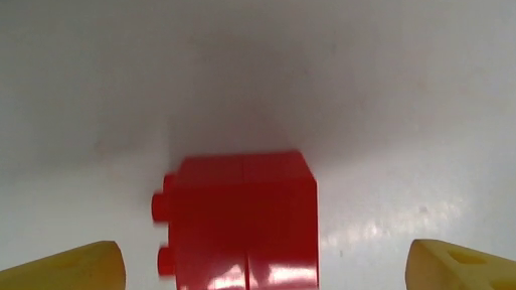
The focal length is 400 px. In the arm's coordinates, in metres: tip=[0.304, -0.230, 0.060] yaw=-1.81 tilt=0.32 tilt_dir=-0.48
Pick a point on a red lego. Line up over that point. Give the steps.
Red lego: at (240, 212)
Spot straight below the gripper: (261, 242)
Error right in the image ≈ -0.005 m
Error up in the image ≈ 0.008 m
Image right, in the arm's axes = (cos(yaw), sin(yaw)) = (cos(-1.81), sin(-1.81)) = (-0.237, -0.972)
Image up, in the arm's axes = (-sin(yaw), cos(yaw)) = (0.972, -0.237)
Move = error right × image right + error up × image up = -0.005 × (-0.237, -0.972) + 0.008 × (0.972, -0.237) = (0.009, 0.003) m
Target = tip + move = (0.304, -0.230) + (0.009, 0.003) = (0.313, -0.227) m
Length of the move = √(0.009² + 0.003²) = 0.009 m
Lined up to begin with (within 0.02 m)? 0.009 < 0.02, so yes
